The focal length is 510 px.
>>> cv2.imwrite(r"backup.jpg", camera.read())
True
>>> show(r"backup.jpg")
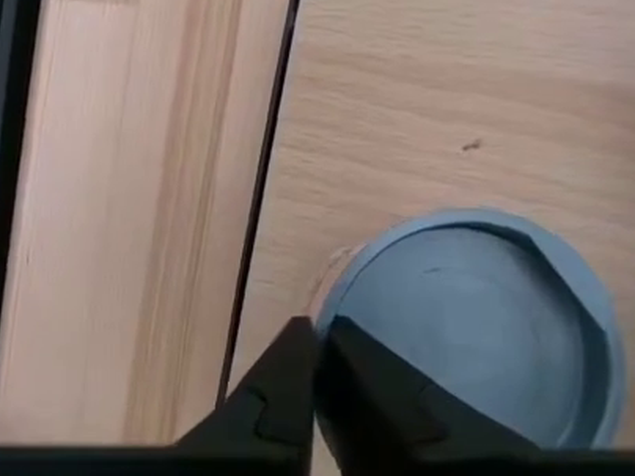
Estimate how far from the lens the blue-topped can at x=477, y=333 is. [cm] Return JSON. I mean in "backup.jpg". {"answer_cm": 11.7}
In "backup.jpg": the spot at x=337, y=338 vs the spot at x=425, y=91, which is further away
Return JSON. {"answer": "spot at x=425, y=91"}
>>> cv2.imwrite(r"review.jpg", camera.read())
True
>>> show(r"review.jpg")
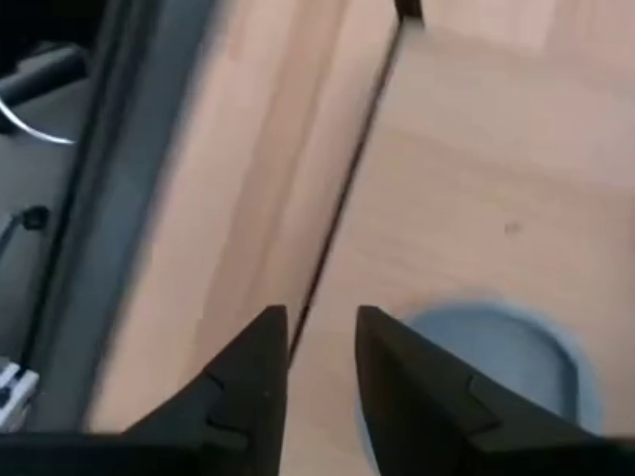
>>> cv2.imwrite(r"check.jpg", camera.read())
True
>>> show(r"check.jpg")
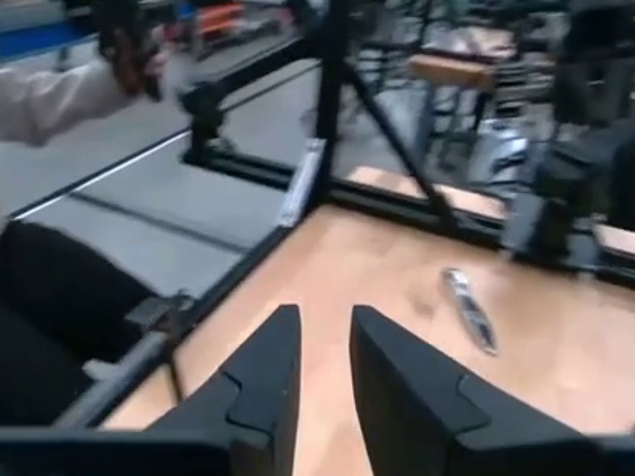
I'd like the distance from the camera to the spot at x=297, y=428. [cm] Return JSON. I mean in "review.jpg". {"answer_cm": 19.9}
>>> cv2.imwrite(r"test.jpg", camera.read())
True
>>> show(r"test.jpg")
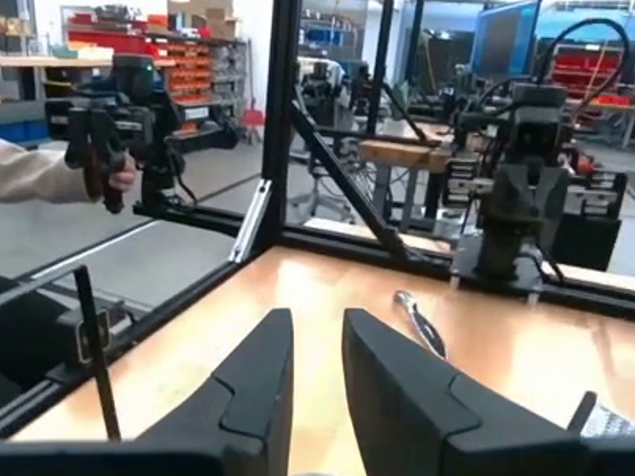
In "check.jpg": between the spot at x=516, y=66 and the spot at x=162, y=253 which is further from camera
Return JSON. {"answer": "spot at x=162, y=253"}
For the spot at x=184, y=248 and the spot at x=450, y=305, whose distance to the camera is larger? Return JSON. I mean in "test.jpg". {"answer": "spot at x=184, y=248"}
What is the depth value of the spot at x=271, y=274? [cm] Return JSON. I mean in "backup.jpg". {"answer_cm": 16.7}
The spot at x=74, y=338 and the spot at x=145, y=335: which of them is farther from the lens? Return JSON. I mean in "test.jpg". {"answer": "spot at x=145, y=335"}
